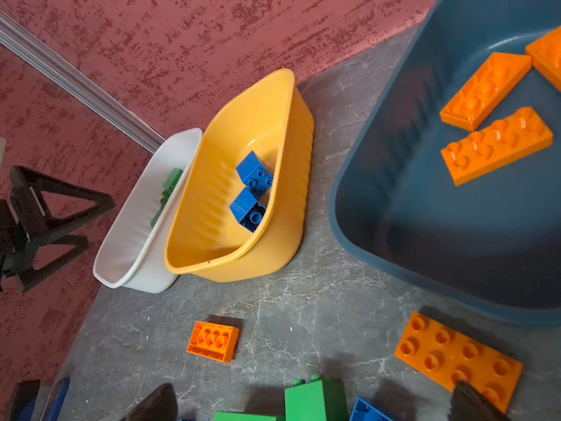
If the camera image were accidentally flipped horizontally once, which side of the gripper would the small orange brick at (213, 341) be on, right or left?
Right

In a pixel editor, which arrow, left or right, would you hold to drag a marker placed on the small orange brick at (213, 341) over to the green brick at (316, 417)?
Right

